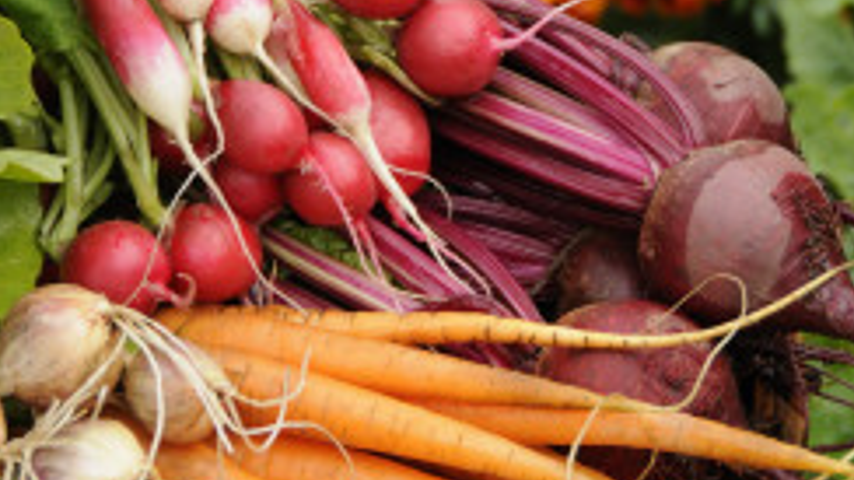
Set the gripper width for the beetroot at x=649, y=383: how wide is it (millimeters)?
52
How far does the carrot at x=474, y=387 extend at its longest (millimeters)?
175
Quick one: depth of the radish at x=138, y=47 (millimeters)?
733
